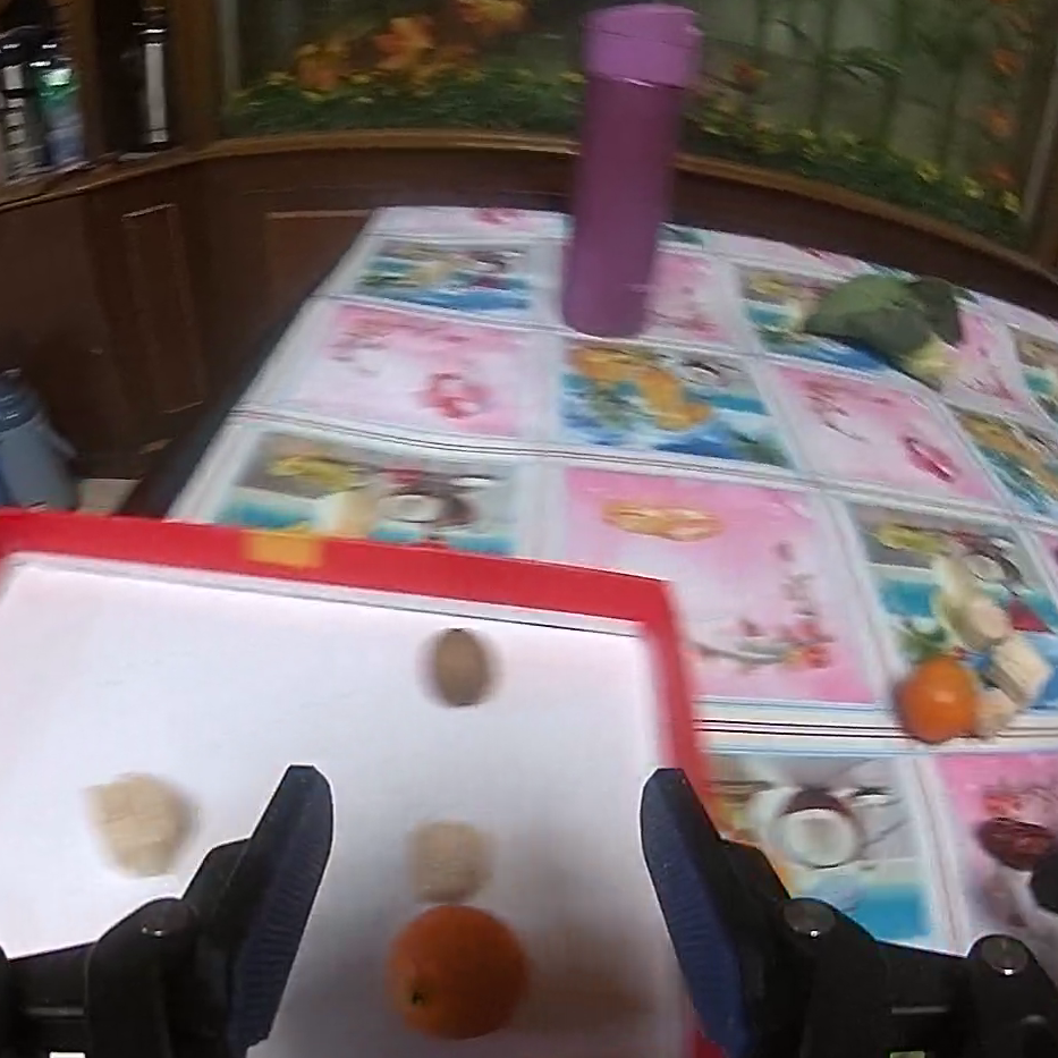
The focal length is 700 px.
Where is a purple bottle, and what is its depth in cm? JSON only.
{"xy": [641, 56], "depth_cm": 29.4}
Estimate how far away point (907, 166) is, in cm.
102.4
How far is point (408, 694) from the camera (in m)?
0.22
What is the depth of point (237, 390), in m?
0.35
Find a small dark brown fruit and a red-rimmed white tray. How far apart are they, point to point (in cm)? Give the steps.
Small dark brown fruit: pixel (458, 654), depth ≈ 21.4 cm
Red-rimmed white tray: pixel (74, 654), depth ≈ 21.6 cm
Difference across the image ≈ 13.7 cm
Depth difference = 21.6 − 21.4 = 0.2 cm
Total distance = √(difference across the image² + depth difference²) = √(13.7² + 0.2²) = 13.7 cm
